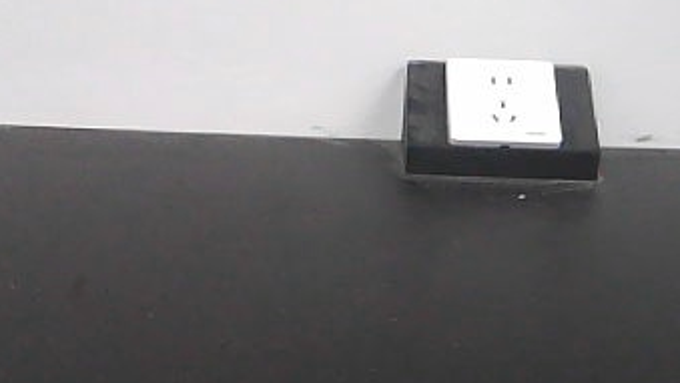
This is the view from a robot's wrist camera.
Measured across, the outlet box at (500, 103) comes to 3.3 inches.
